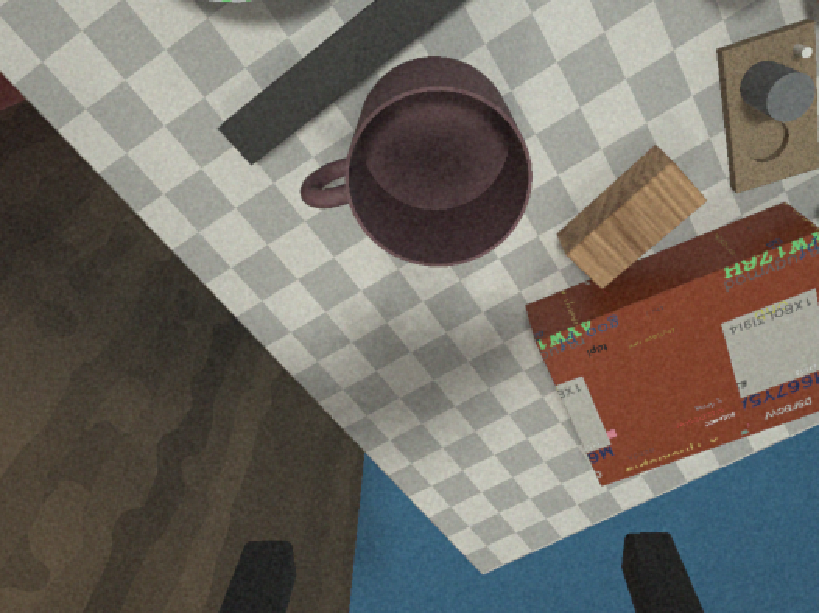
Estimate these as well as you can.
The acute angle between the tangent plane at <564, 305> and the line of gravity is 0 degrees.
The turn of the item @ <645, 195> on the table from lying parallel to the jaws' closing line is 45 degrees.
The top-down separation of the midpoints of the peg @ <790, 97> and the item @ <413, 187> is 18.6 centimeters.
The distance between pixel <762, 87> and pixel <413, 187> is 19.8 centimeters.
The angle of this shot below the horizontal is 60 degrees.
